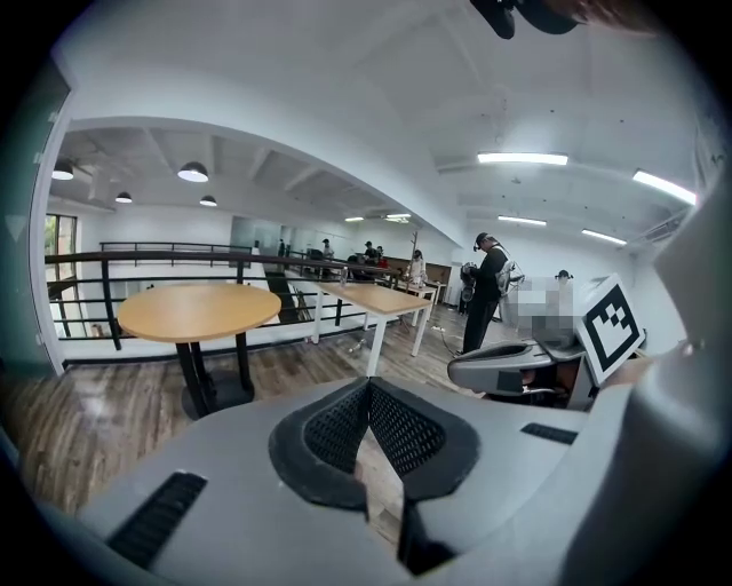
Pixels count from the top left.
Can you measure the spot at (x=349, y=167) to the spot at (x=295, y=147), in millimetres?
Roughly 722 mm in a straight line.
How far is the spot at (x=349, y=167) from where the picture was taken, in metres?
1.89 m, roughly.
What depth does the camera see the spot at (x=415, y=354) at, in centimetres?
Looks like 211 cm.
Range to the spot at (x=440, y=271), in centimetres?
I'd estimate 613 cm.
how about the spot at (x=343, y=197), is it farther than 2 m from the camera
yes
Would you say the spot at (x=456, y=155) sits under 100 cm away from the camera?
no
